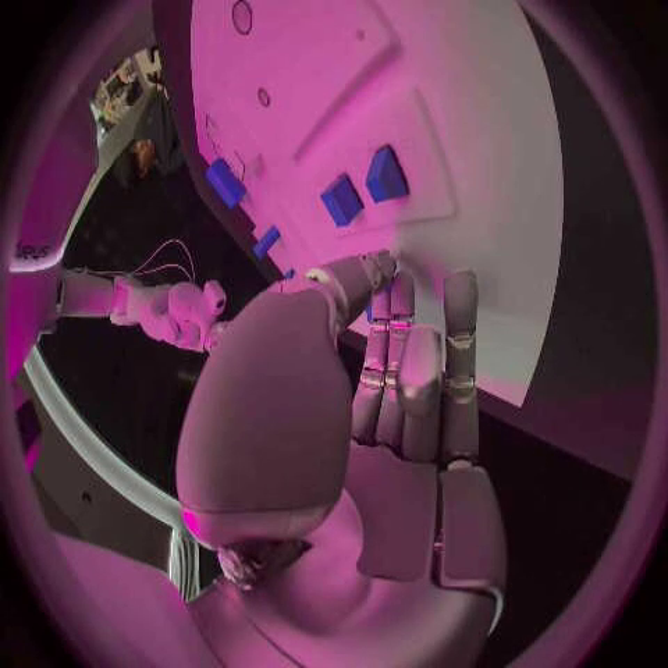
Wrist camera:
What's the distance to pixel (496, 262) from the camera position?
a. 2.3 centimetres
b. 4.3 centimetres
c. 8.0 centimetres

c

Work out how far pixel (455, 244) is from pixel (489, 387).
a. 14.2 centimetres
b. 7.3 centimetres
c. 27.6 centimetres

a

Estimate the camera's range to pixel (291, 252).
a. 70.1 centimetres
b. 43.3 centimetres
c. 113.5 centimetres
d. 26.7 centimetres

d

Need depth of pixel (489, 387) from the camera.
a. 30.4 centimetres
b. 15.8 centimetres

b

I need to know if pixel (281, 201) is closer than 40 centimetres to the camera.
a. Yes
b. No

a

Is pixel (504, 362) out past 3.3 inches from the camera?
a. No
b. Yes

b

